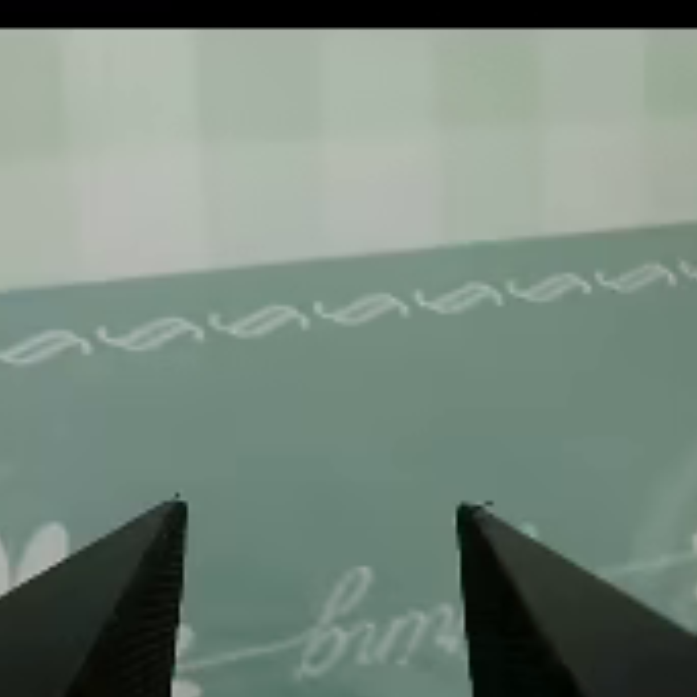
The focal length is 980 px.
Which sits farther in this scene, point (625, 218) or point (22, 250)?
point (625, 218)

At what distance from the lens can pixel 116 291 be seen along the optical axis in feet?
0.974

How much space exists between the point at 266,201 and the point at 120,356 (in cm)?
6.6

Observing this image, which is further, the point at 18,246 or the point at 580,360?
the point at 580,360

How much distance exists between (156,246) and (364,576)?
13.1 centimetres

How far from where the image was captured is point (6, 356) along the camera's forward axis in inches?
11.38

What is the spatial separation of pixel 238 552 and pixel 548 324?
0.132 meters

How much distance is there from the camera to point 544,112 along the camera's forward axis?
33.3 centimetres

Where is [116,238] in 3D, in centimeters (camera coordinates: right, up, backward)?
(-7.0, 3.3, -29.5)

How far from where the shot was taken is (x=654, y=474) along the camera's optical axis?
366 millimetres

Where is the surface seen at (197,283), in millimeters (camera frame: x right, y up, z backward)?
(-47, 20, -304)

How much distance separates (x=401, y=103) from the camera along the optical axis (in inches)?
12.48

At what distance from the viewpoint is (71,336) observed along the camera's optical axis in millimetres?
294

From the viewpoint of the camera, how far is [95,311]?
0.296 m

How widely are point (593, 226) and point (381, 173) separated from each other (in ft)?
0.265

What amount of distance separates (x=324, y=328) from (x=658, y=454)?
140 millimetres

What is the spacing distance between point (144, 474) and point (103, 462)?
0.52 inches

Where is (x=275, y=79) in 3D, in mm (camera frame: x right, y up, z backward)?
(-23, 83, -303)

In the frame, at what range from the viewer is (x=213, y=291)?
12.05 inches

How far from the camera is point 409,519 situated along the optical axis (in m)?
0.336
